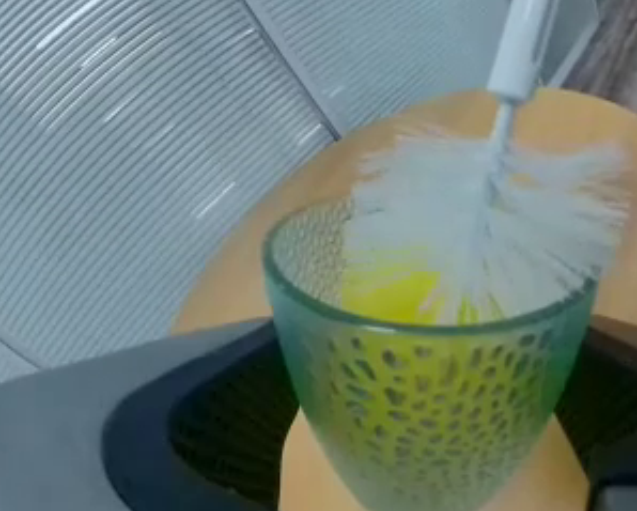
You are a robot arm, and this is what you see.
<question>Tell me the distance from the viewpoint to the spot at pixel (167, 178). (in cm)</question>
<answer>79.7 centimetres</answer>
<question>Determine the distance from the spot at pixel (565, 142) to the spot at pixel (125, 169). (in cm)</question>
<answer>91.2 centimetres</answer>
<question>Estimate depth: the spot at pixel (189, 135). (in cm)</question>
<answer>77.6 centimetres</answer>
